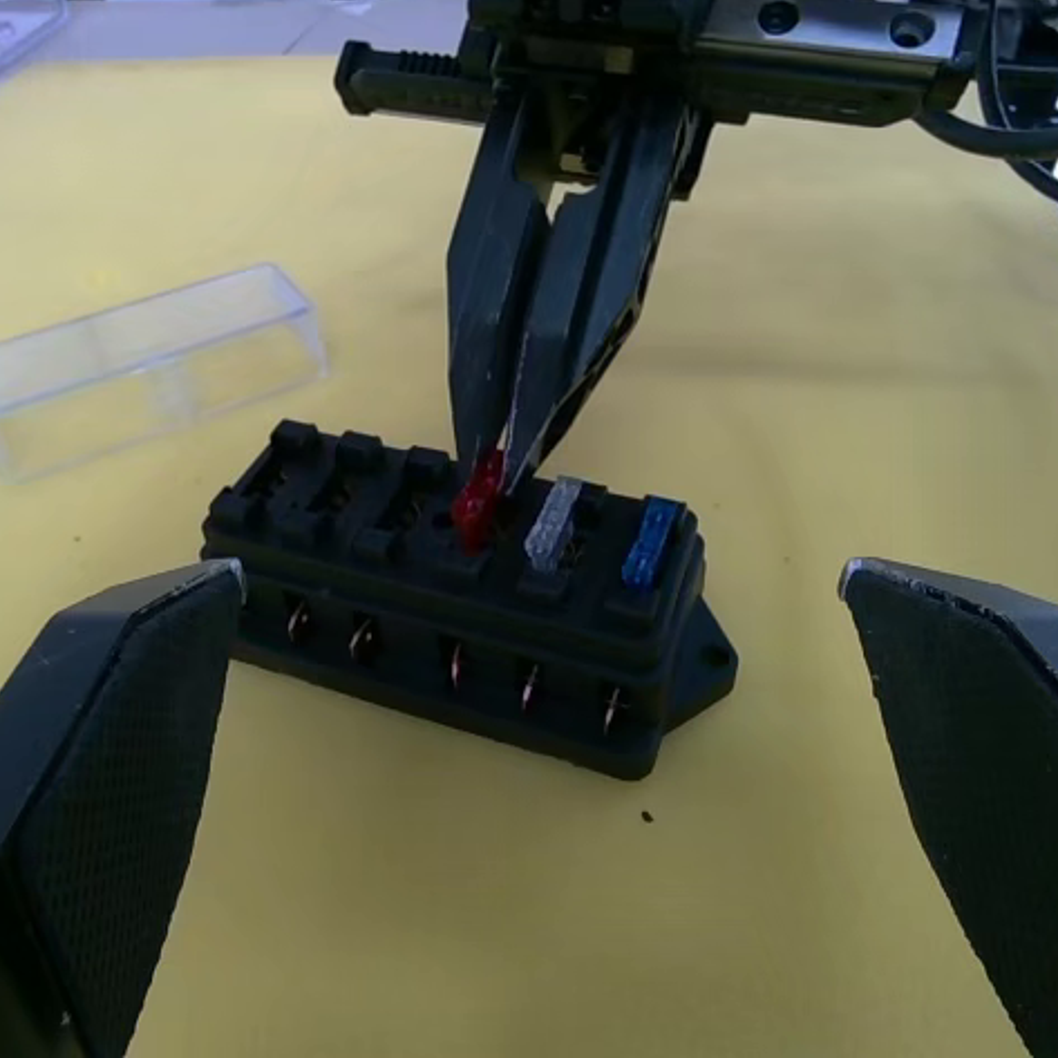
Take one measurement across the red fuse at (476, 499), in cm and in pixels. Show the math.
True size ≈ 1.9 cm
Edge pixels: (462, 546), (492, 450)
Size in pixels = √((492 - 462)² + (546 - 450)²) = 101 px
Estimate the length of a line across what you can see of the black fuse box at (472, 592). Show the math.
True size ≈ 10.3 cm
Edge pixels: (209, 517), (738, 668)
Size in pixels = √((738 - 209)² + (668 - 517)²) = 550 px
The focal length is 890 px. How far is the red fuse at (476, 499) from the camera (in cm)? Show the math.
Distance from the camera = focal length · true size / size in pixels = 890 · 1.9 / 101 = 16.7 cm
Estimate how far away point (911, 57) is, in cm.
13.7
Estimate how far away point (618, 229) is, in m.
0.154
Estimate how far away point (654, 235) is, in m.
0.158
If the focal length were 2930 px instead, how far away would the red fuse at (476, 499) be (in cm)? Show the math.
Distance from the camera = focal length · true size / size in pixels = 2930 · 1.9 / 101 = 55.1 cm
